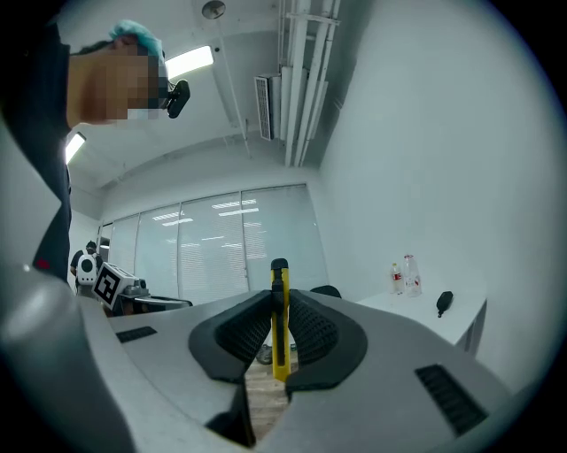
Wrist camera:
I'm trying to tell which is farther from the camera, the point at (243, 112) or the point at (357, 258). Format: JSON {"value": "point at (243, 112)"}
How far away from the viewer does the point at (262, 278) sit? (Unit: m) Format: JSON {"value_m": 1.76}
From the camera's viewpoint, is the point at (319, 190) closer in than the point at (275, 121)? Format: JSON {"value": false}
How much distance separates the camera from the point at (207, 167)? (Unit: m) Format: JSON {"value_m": 2.28}
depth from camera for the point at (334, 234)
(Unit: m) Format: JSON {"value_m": 1.95}
